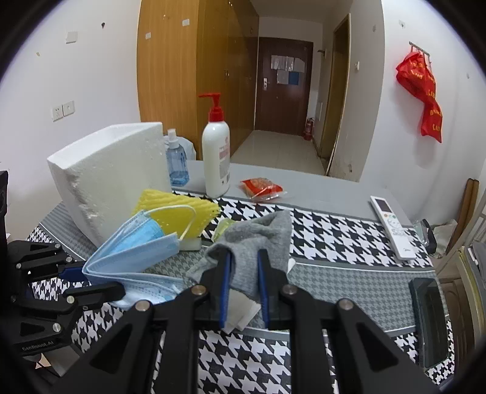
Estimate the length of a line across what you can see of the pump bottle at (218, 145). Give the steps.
Physical span ~ 5.2 cm
Endpoints: (201, 146), (230, 145)
Apparent span = sqrt((230 - 201)**2 + (146 - 145)**2) = 29 px
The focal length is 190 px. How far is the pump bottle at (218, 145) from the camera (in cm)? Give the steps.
Distance from the camera = focal length * physical span / apparent span = 190 * 5.2 / 29 = 34.1 cm
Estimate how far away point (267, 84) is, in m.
3.044
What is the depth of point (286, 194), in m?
0.387
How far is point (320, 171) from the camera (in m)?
2.232
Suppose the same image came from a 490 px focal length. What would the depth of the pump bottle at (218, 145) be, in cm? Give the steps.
Distance from the camera = focal length * physical span / apparent span = 490 * 5.2 / 29 = 87.9 cm
